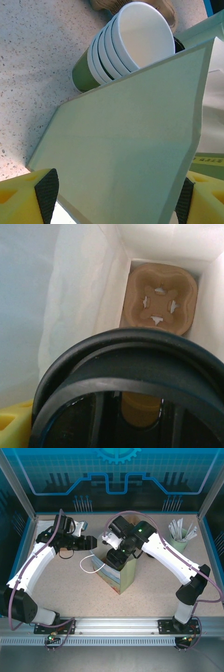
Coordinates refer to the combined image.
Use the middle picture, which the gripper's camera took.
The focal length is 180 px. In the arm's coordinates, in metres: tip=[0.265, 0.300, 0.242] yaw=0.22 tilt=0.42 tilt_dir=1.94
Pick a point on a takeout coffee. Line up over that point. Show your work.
Takeout coffee: at (143, 364)
Where the gripper would land: (136, 405)
Error right in the picture ≈ 0.004 m
Error up in the picture ≈ 0.028 m
Picture right, in the arm's axes = (cos(yaw), sin(yaw)) = (cos(0.22), sin(0.22)) = (0.976, 0.218)
Picture up, in the arm's axes = (-sin(yaw), cos(yaw)) = (-0.218, 0.976)
Move = error right * picture right + error up * picture up = 0.004 * (0.976, 0.218) + 0.028 * (-0.218, 0.976) = (-0.002, 0.028) m
Target = tip + move = (0.265, 0.300) + (-0.002, 0.028) = (0.263, 0.328) m
Distance to move = sqrt((-0.002)^2 + 0.028^2) = 0.028 m
Lined up to begin with (within 0.02 m)? 0.028 >= 0.02, so no
